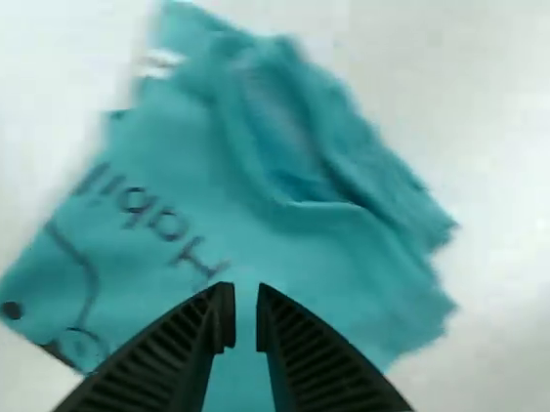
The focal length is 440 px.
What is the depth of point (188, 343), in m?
0.10
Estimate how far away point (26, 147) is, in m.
0.18
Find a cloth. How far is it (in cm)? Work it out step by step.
Location: (245, 175)
Edges: (104, 148), (390, 364)
Size in pixels = √((390 − 104)² + (364 − 148)²) = 358 px
Actual size ≈ 16.4 cm
Depth = focal length × actual size / size in pixels = 440 × 16.4 / 358 = 20.2 cm
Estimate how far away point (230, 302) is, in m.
0.13
